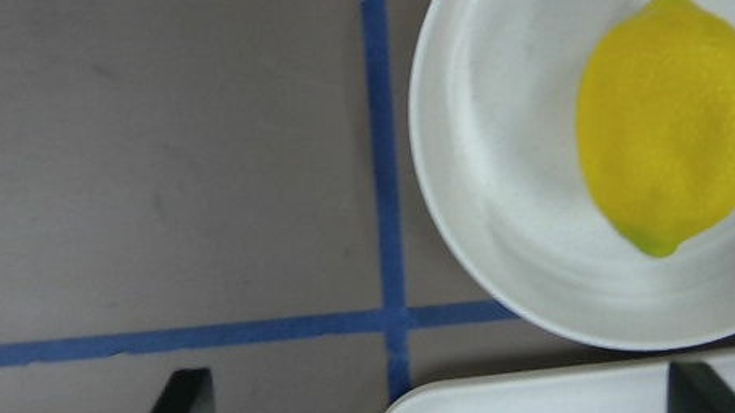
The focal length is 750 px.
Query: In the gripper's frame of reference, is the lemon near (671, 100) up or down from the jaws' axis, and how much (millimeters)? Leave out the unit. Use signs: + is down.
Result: -52
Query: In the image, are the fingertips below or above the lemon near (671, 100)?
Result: below
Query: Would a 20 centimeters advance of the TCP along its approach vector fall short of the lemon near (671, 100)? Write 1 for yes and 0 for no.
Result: 0
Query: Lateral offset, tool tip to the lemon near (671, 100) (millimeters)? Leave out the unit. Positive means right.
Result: 84
